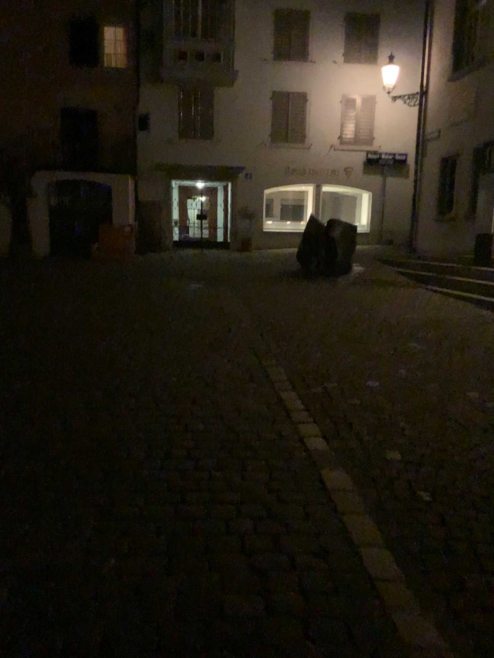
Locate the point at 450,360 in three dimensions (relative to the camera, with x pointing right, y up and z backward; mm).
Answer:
(1790, -334, -4773)

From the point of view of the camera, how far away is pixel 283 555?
218cm

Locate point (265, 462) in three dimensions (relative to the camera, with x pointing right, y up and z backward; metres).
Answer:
(0.10, -0.76, -2.94)

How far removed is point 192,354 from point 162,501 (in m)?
2.49

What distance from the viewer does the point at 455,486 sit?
2754mm

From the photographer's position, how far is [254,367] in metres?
4.61

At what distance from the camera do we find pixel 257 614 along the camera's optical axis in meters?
1.85

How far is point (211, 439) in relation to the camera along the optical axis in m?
3.19

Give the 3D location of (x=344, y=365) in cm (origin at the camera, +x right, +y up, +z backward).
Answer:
(84, -37, -465)

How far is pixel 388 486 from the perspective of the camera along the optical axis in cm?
276

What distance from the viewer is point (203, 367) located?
180 inches

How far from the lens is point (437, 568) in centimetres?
213

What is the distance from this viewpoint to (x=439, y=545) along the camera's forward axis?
7.47 feet

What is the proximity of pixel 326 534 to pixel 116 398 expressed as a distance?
195 cm
